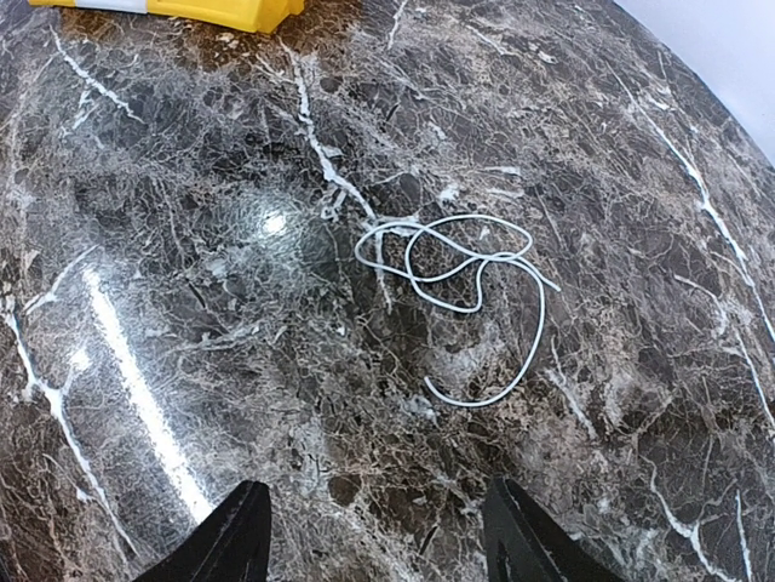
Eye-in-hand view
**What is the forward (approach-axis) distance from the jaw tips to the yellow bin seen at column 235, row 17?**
About 0.23 m.

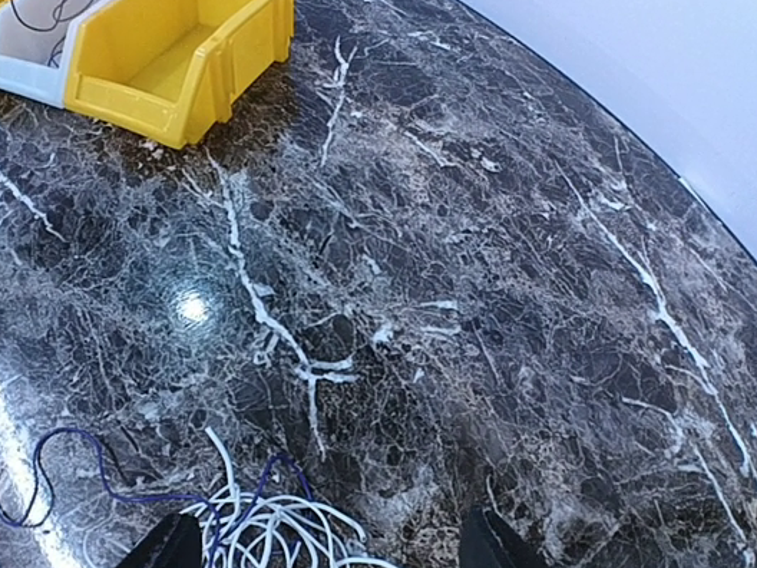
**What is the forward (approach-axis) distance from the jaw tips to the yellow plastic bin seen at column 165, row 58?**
About 0.38 m.

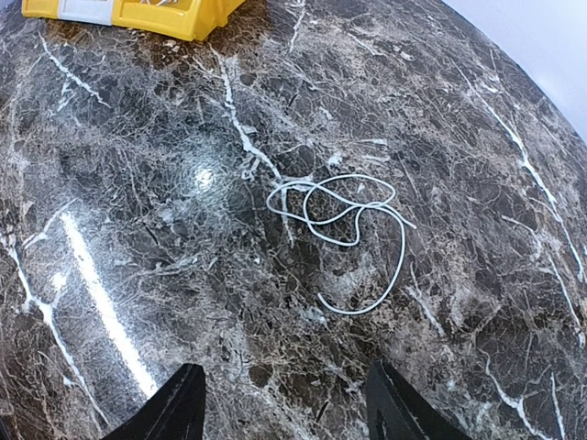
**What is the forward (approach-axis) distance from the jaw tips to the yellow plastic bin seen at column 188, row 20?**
About 0.24 m.

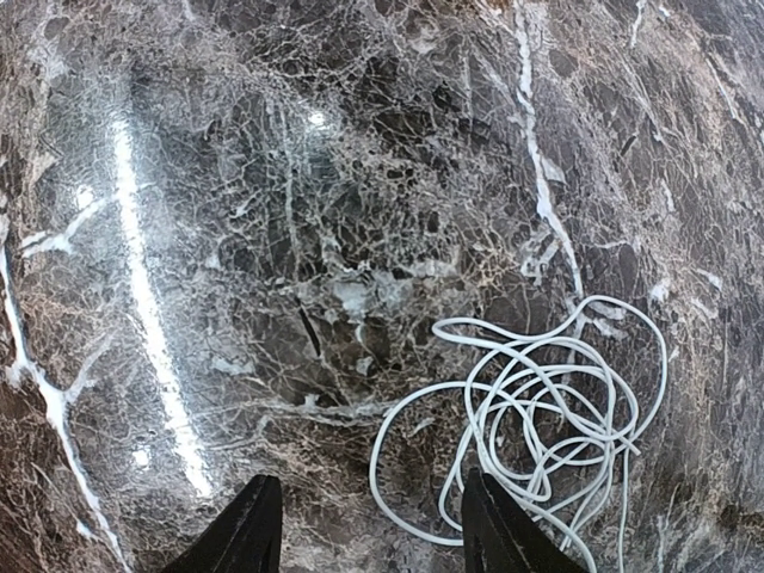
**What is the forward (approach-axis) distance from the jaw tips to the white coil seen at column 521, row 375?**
About 0.04 m.

